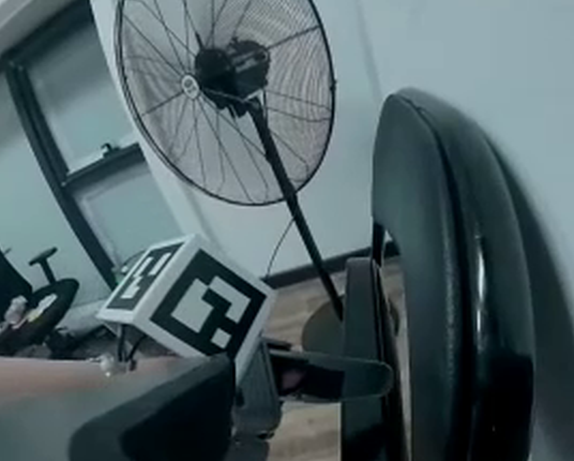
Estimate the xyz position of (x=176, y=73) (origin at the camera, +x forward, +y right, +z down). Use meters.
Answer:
(0.922, -0.340, -0.439)

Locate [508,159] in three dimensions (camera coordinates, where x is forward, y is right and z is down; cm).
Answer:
(9.4, 7.6, -2.5)

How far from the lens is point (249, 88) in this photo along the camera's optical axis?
88.6 cm

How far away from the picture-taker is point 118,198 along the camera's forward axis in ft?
6.715

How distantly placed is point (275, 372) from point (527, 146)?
180 mm

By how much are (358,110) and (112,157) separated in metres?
1.436

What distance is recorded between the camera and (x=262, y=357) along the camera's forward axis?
19.0cm

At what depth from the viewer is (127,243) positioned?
2.215 m

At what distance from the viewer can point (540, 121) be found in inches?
3.11

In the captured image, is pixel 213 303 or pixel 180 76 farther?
pixel 180 76

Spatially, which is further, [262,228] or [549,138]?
[262,228]

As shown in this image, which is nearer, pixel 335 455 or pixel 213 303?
pixel 213 303

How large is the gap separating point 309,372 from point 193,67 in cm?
92.7

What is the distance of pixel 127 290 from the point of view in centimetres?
19.9

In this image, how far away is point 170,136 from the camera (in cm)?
102.4

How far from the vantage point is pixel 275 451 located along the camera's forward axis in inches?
39.71

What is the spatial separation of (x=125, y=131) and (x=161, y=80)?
107.6cm
